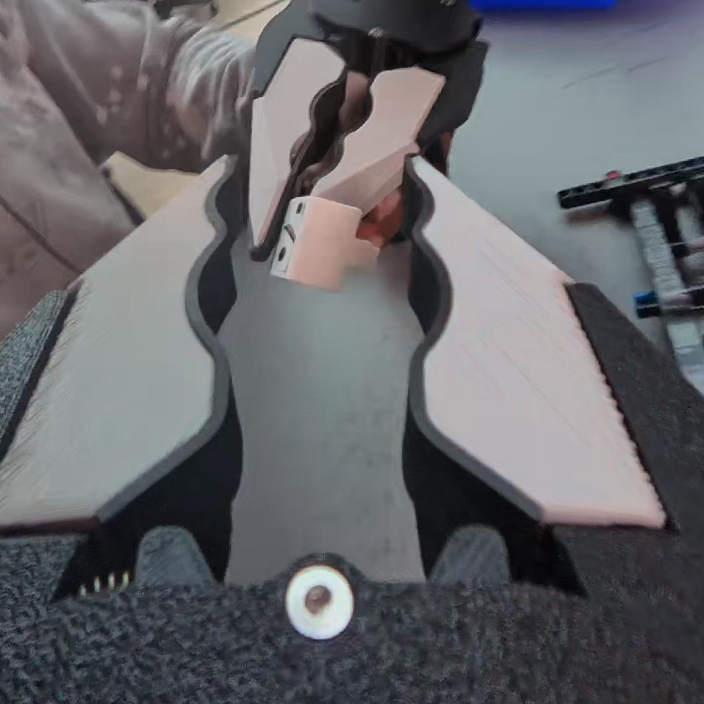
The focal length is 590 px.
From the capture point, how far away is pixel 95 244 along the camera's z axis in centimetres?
34.8

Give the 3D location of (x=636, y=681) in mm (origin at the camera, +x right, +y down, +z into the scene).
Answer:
(22, 25, 55)

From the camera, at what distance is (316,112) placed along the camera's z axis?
208 millimetres

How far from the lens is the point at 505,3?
43.2 cm

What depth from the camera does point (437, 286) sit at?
9.9 cm

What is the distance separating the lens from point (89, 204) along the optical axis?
350 mm

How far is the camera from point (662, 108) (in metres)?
0.312

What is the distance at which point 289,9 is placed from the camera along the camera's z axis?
22.6cm

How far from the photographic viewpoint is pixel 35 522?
0.066m

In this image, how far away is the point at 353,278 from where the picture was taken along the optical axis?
13.71 inches

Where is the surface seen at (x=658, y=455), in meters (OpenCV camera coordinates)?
(0.035, 0.011, 0.074)

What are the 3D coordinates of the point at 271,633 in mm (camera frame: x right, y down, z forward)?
(-7, 22, 56)
